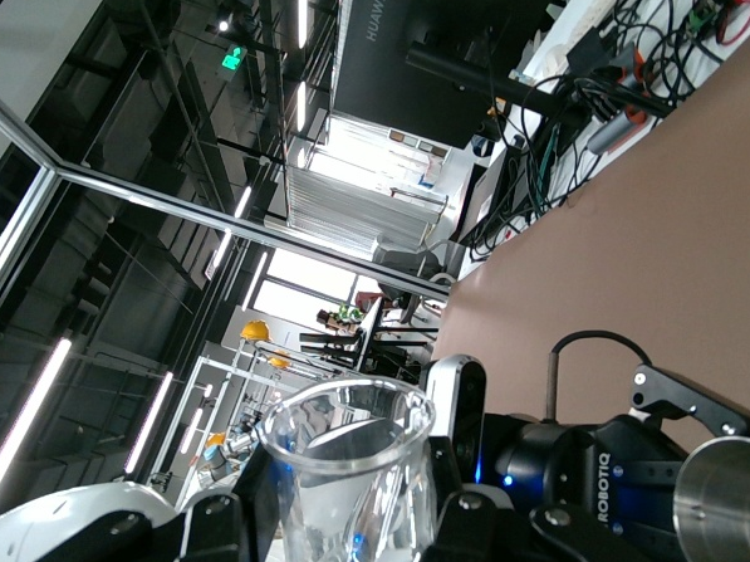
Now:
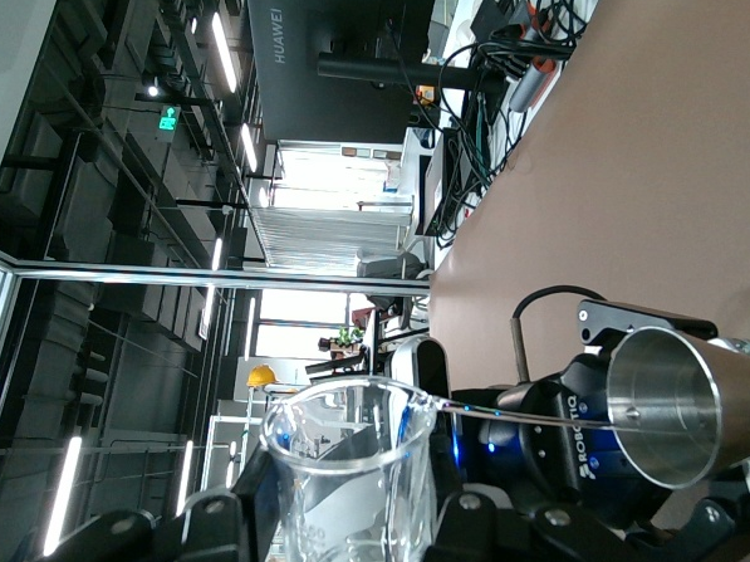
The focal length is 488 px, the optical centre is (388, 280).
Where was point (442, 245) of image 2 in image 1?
[475, 259]
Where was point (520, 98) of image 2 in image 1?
[600, 141]
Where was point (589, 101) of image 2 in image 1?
[676, 166]
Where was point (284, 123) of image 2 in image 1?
[352, 98]
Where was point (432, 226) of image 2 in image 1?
[469, 237]
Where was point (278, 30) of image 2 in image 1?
[378, 8]
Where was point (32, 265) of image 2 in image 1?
[73, 169]
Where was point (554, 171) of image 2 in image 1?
[617, 223]
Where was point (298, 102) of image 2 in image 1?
[376, 82]
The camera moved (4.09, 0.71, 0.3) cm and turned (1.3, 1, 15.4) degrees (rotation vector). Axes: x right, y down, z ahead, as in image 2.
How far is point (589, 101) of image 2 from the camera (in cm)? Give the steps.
In image 1: (676, 166)
Lens distortion: small
Without the rotation = (676, 166) rotated by (-1.3, -1, -15.4) degrees = (625, 109)
Shift in x = 625 - 589 = 36 px
Pixels from centre = 625 - 388 = 237 px
Depth = (focal length * move right - pixels from centre * move ahead) / shift = (488 * 4.09 - 237 * 0.3) / 36 = (1995.92 - 71.1) / 36 = 1924.82 / 36 = 53.5 cm
